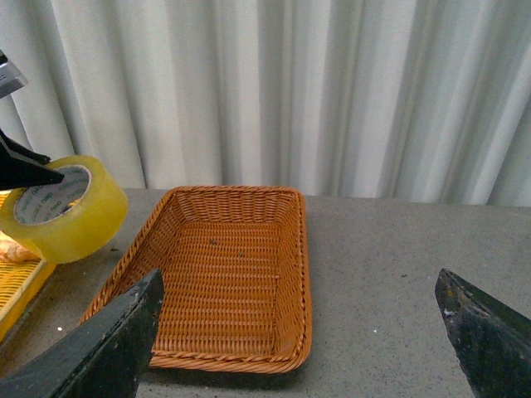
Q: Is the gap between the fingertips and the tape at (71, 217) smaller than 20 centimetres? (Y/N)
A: N
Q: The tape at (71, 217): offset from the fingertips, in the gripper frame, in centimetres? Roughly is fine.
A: left by 19, down by 10 and forward by 19
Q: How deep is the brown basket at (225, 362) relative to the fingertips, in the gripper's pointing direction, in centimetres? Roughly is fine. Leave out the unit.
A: 12
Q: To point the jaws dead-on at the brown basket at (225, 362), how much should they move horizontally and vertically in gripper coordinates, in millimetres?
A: left by 47 and down by 214
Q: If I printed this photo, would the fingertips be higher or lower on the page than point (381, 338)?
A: higher
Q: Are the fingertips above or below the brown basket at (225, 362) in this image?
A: above
